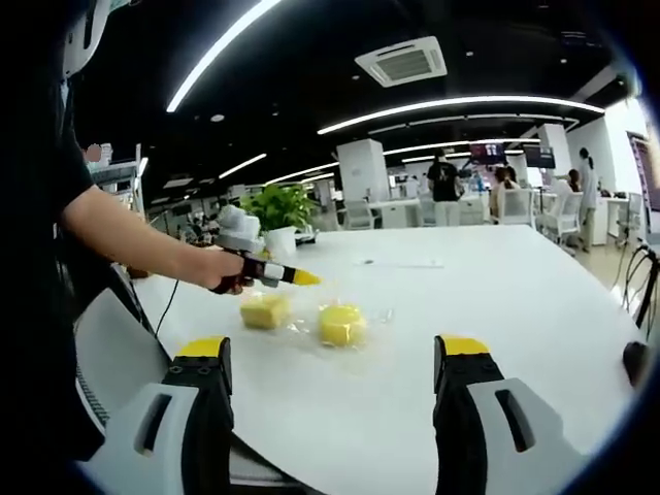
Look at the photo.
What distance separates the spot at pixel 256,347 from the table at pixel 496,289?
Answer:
Roughly 482 mm.
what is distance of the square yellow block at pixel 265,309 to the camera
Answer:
Roughly 386 mm.
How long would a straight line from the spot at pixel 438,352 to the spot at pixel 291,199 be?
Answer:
Roughly 897 mm.
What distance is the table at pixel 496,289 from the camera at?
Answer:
Roughly 353 mm.
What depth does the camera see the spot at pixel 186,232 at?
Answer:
Roughly 4990 mm.
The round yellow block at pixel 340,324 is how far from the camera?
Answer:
Roughly 311 mm.
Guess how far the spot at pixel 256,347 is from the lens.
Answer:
Roughly 330 mm.
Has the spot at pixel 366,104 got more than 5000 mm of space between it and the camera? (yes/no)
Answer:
No.
